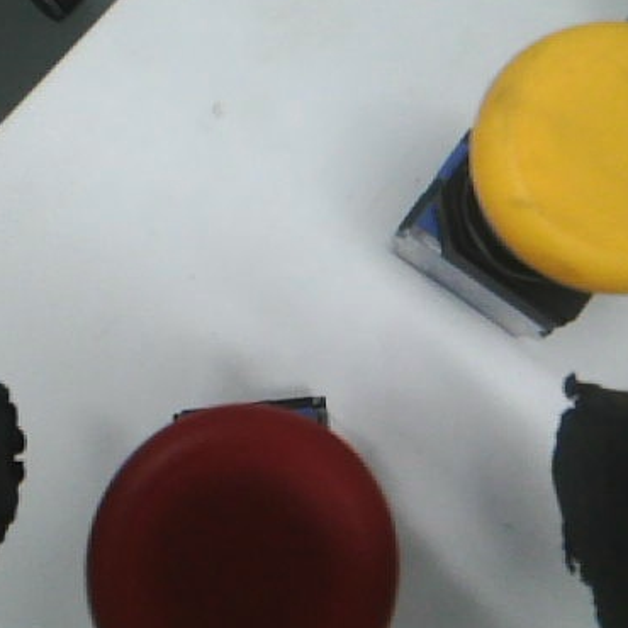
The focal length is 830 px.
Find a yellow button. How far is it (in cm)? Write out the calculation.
Position in the image: (616, 150)
Edges: (615, 22), (615, 291)
Span in the image = 291 - 22 = 269 px
Physical span ≈ 3.7 cm
Depth = focal length × physical span / span in the image = 830 × 3.7 / 269 = 11.4 cm
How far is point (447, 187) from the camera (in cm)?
15.4
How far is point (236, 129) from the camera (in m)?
0.189
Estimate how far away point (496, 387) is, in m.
0.179
